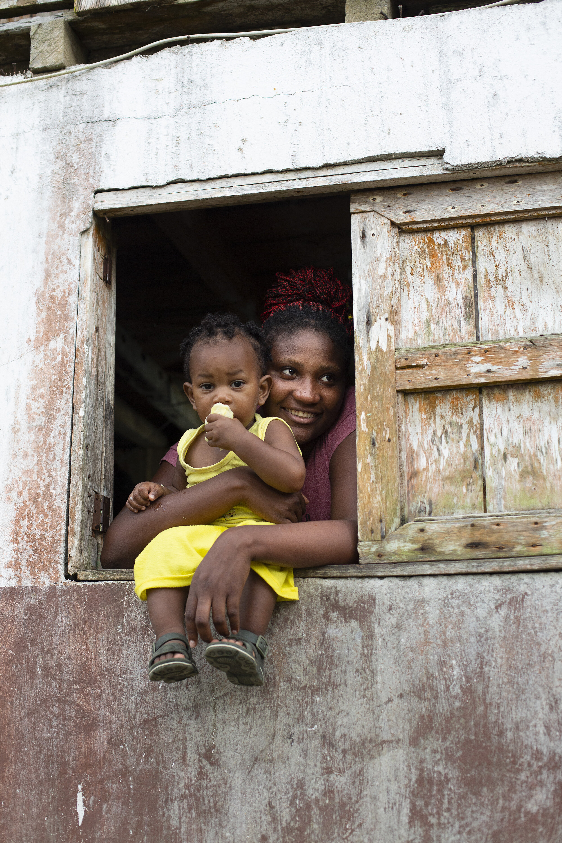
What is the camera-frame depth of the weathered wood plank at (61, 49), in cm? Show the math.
Edges: (30, 50), (86, 51)
Real size parallel to the image plane ≈ 25.2 cm
Apparent size = √((86 - 30)² + (51 - 50)²) = 56 px
Focal length ≈ 780 px
Depth = focal length × real size / apparent size = 780 × 25.2 / 56 = 351.0 cm
